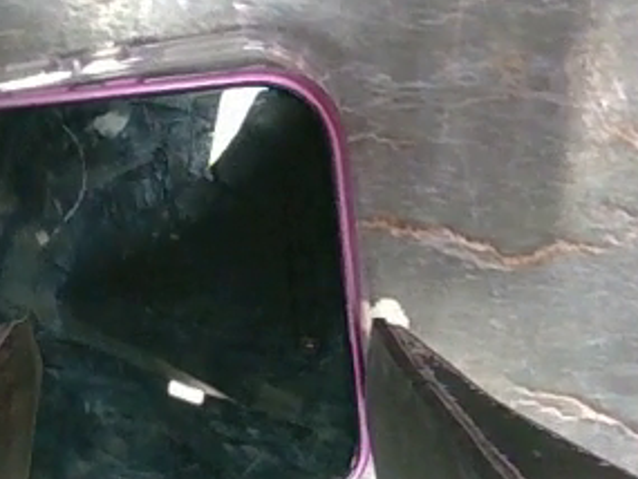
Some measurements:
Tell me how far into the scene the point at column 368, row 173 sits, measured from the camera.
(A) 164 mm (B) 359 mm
(A)
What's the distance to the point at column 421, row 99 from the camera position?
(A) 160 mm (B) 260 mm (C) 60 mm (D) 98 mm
(A)
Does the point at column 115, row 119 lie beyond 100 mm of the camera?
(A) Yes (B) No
(A)
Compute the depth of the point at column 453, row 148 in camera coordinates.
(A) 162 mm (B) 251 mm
(A)
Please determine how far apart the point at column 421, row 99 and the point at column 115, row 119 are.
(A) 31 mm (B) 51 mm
(B)
